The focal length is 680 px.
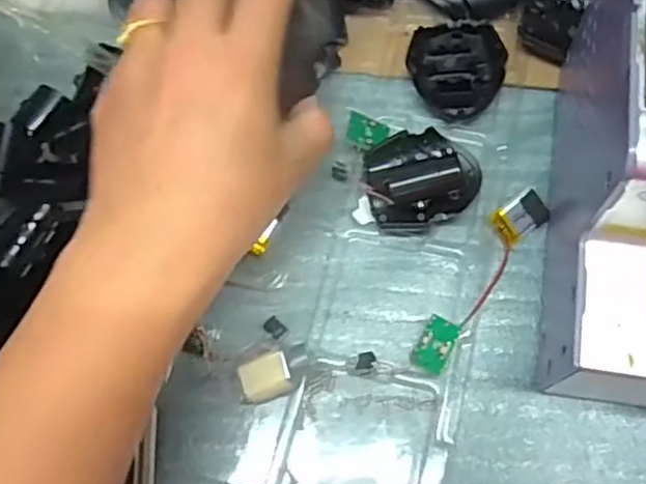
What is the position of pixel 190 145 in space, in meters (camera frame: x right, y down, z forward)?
(-0.047, -0.036, 0.259)

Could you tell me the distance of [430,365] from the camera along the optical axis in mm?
329

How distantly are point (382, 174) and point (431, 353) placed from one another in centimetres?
9.9

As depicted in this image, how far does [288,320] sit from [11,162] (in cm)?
17.4

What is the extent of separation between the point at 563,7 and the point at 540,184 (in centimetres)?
10.9

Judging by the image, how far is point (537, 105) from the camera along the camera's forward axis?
372 mm

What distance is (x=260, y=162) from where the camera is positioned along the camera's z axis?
0.911 ft

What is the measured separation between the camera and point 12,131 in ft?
1.276

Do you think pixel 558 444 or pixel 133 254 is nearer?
pixel 133 254

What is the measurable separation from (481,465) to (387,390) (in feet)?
0.187

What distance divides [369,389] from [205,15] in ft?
0.614

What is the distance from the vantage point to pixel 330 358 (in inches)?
13.55

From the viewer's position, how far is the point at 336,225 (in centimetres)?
36.5

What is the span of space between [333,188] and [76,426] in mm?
182

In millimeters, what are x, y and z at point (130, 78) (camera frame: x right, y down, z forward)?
(-73, -65, 278)

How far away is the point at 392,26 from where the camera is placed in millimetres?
395

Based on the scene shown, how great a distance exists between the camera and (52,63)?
0.415 meters

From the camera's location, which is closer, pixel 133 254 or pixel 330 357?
pixel 133 254

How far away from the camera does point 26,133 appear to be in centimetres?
39.2

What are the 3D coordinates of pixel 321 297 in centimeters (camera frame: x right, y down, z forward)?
(0.2, 2.8, 35.5)
